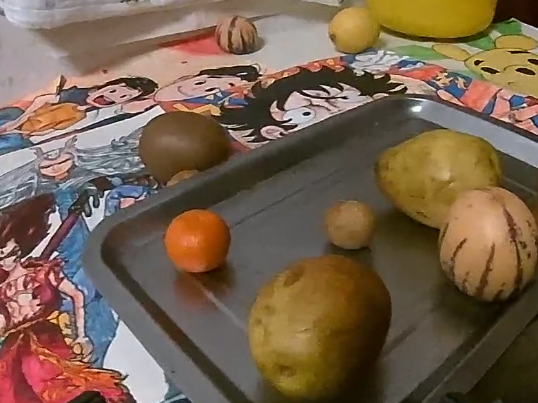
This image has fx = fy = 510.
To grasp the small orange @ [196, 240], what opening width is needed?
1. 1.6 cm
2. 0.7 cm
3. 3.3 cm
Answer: 3
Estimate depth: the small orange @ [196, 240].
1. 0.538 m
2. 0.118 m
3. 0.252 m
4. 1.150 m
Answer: 3
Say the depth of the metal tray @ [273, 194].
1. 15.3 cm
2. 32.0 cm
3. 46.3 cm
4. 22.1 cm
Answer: 2
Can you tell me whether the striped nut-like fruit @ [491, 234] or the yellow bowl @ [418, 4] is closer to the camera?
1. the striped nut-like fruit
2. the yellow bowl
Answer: 1
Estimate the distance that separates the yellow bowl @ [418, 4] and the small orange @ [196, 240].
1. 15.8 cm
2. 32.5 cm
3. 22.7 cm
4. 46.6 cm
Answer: 4
